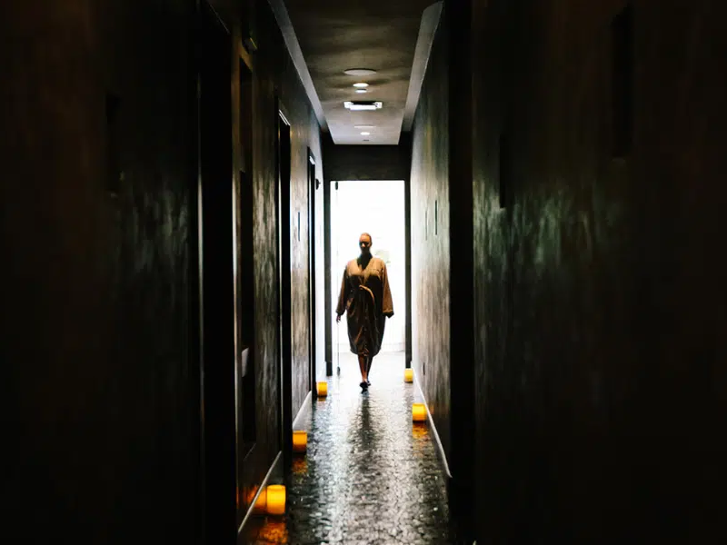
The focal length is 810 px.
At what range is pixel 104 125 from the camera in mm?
1808

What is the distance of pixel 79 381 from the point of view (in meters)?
1.64

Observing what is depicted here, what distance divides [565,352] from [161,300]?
46.3 inches

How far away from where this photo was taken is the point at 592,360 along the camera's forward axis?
1559 mm

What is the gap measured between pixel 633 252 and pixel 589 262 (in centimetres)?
29

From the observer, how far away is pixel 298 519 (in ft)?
14.0

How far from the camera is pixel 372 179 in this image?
10.7m

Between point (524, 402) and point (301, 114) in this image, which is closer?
point (524, 402)

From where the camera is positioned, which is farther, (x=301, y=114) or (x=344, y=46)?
(x=301, y=114)

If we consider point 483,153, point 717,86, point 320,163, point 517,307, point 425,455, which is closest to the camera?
point 717,86

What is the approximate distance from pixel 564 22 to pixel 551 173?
35cm

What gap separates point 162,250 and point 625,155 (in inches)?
57.6

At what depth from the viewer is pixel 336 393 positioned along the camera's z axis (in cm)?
844

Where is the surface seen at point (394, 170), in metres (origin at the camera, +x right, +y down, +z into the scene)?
(0.42, -1.35, 10.72)

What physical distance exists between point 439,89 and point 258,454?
256 cm

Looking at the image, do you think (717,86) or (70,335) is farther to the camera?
(70,335)

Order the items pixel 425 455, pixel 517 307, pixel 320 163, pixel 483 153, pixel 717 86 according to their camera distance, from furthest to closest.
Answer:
pixel 320 163, pixel 425 455, pixel 483 153, pixel 517 307, pixel 717 86

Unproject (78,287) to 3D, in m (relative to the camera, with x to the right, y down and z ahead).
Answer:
(-0.58, 0.03, 1.64)

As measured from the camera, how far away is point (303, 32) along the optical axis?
17.5ft

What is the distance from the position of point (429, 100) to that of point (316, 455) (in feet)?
9.14

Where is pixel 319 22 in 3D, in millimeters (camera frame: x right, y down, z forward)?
(-278, -1578, 5104)

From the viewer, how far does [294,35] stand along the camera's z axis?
550 centimetres

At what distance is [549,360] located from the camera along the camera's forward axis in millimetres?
1957
